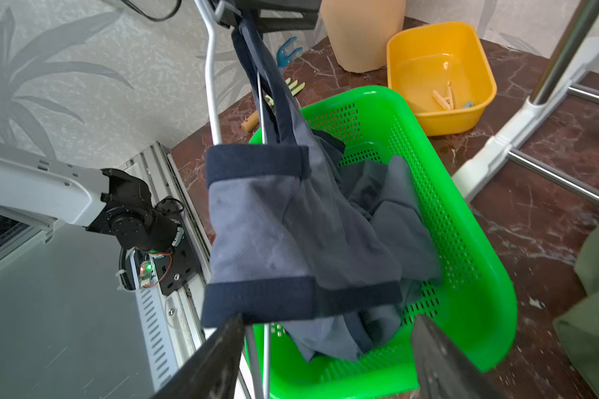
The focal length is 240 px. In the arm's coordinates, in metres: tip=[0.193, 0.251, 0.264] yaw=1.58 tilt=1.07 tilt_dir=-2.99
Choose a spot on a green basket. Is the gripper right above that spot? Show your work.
Green basket: pixel (367, 116)
Where the gripper would land: (374, 348)
Error right in the image ~ 0.024 m, ignoring height (the point only appears left of the landing spot because of the viewpoint)
Error up in the image ~ 0.323 m
Image right, in the arm's axes = (cos(yaw), sin(yaw)) = (cos(1.58), sin(1.58)) = (-0.009, 1.000)
Image up, in the arm's axes = (-sin(yaw), cos(yaw)) = (-1.000, -0.009)
Move = error right * image right + error up * image up = 0.024 * (-0.009, 1.000) + 0.323 * (-1.000, -0.009) = (-0.323, 0.021) m
Goal = tip + move = (0.193, 0.251) + (-0.323, 0.021) = (-0.130, 0.272) m
Length of the move = sqrt((-0.323)**2 + 0.021**2) = 0.324 m
Lined up (within 0.02 m)? 0.324 >= 0.02, so no
